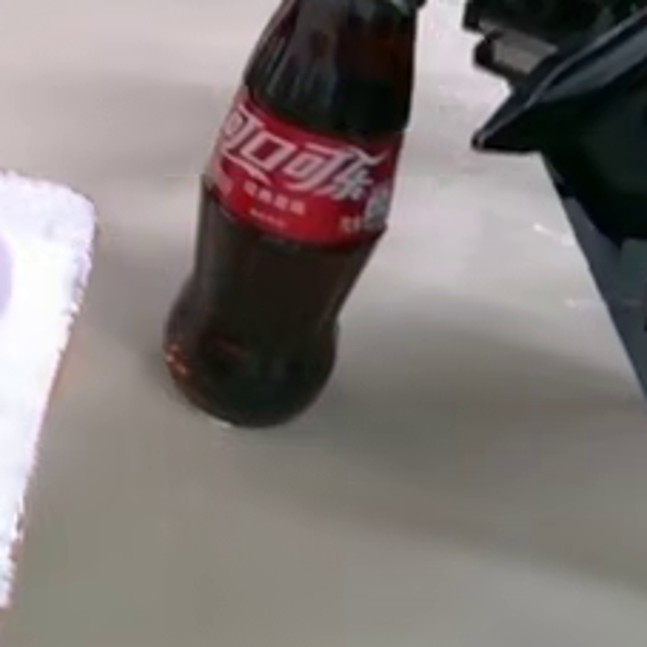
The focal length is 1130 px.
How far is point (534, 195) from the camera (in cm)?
52.3
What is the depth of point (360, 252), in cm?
33.5
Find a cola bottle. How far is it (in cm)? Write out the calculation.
Pixel: (294, 206)
Edge pixels: (236, 103), (397, 160)
Apparent span = √((397 − 236)² + (160 − 103)²) = 171 px
Real span ≈ 4.9 cm
Depth = focal length × real span / apparent span = 1130 × 4.9 / 171 = 32.4 cm
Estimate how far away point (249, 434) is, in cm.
36.4
